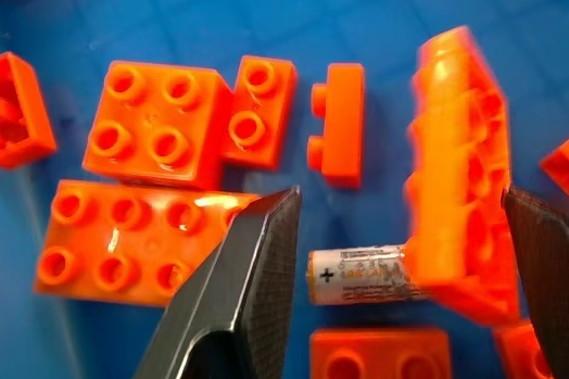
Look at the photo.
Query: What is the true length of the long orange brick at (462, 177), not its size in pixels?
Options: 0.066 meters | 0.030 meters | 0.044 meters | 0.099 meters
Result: 0.066 meters
